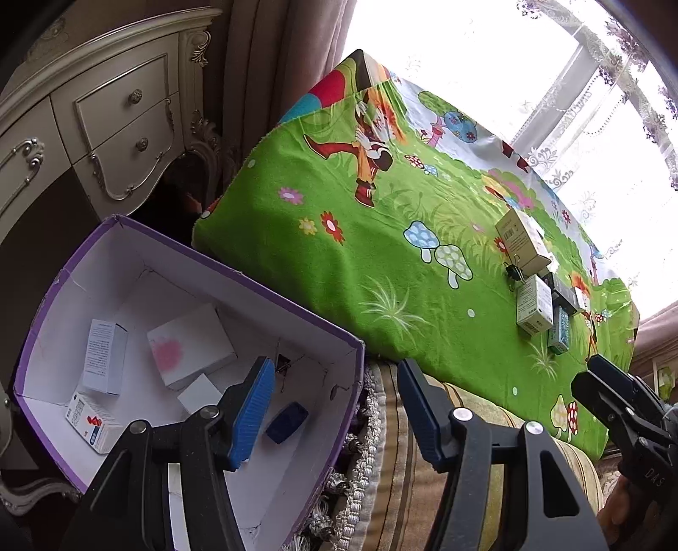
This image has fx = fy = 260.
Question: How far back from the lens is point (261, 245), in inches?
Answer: 8.7

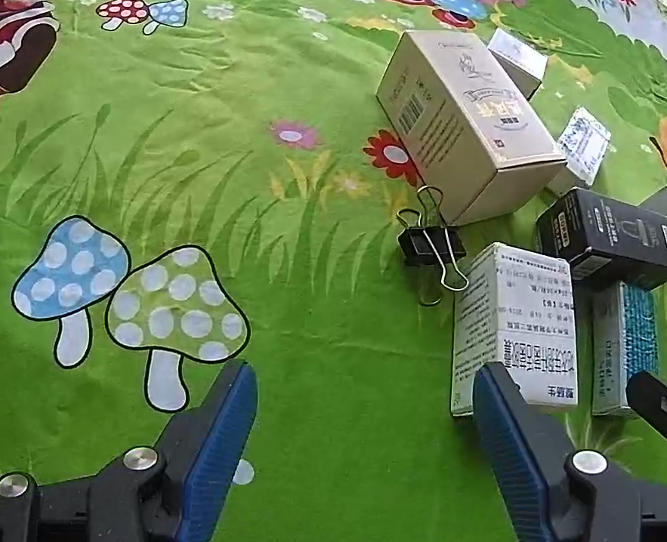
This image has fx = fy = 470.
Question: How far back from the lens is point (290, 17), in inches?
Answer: 10.7

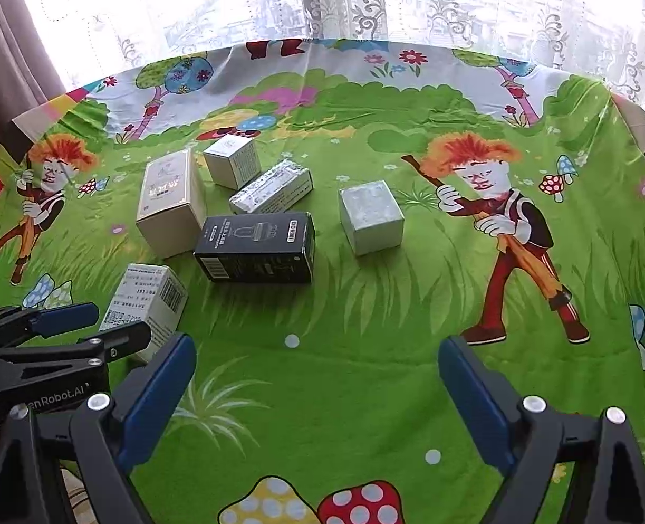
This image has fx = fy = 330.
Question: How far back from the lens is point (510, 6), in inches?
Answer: 13.5

